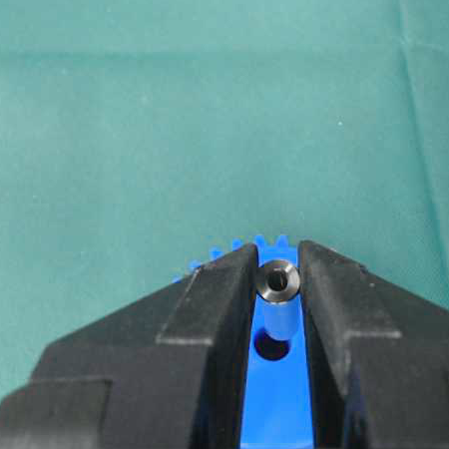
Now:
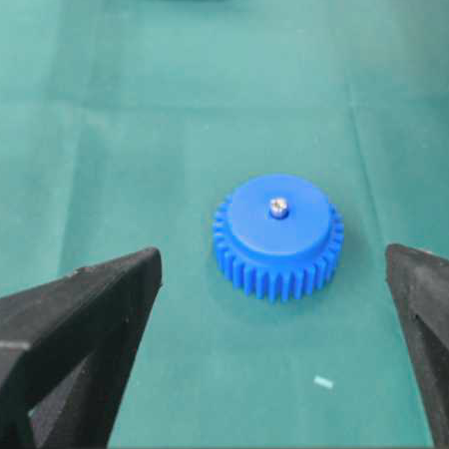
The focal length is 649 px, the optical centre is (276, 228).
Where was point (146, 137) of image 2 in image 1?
[27, 120]
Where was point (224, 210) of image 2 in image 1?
hidden
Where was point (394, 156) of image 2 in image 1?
out of view
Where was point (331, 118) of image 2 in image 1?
[367, 68]
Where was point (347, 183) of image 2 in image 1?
[394, 213]
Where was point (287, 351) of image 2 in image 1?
out of view
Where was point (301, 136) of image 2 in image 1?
[312, 110]
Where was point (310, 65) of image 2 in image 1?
out of view
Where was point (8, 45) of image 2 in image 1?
out of view
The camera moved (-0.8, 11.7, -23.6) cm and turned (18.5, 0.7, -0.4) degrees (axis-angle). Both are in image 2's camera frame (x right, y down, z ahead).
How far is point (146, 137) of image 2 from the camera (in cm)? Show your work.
Match in image 1: (27, 120)
Lens distortion: small
Corrected for the turn = (27, 120) rotated by (-18.5, -0.7, 0.4) degrees = (18, 330)
Shift in y = 330 - 137 = 193 px
Pixels from centre = 330 - 228 = 102 px
Depth = (focal length × move down - pixels from centre × move ahead) / shift = (649 × 11.7 - 102 × (-23.6)) / 193 = (7593.3 - (-2407.2)) / 193 = 10000.5 / 193 = 51.8 cm
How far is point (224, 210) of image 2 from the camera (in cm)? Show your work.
Match in image 1: hidden, so can't triangulate
Estimated depth ≈ 44.8 cm
